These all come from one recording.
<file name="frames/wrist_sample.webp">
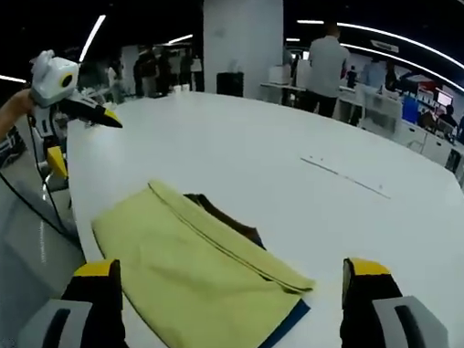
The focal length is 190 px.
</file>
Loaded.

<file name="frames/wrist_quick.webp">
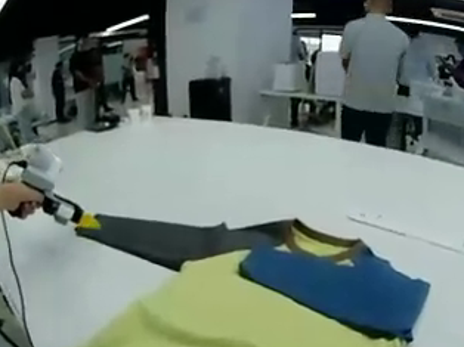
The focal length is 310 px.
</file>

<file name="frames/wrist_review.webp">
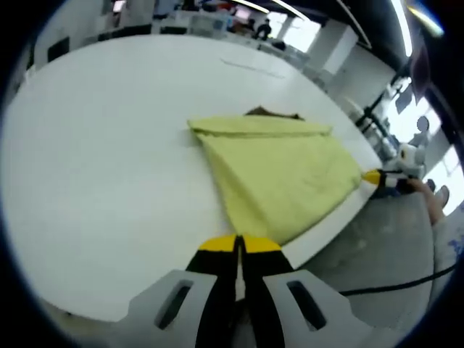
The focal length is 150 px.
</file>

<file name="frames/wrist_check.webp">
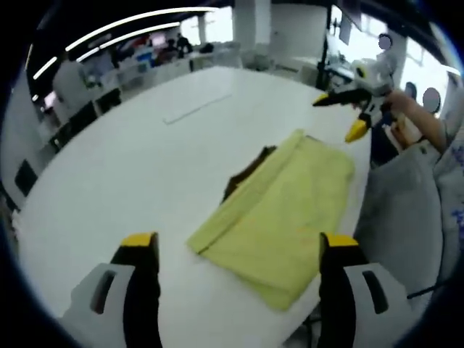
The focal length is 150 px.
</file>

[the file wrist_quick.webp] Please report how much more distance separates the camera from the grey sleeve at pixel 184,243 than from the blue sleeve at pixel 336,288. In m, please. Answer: around 0.152 meters
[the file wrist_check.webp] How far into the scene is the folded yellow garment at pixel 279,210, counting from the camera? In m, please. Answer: around 0.244 meters
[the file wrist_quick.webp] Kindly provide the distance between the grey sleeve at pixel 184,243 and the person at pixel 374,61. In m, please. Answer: around 1.832 meters
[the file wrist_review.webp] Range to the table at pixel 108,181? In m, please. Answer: around 0.123 meters
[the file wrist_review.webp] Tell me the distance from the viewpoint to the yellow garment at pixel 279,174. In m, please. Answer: around 0.198 meters
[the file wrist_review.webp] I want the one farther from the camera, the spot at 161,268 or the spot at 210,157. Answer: the spot at 210,157
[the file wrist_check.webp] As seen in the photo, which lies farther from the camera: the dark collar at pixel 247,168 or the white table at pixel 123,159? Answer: the white table
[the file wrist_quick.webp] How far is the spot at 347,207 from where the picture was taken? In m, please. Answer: around 0.651 meters
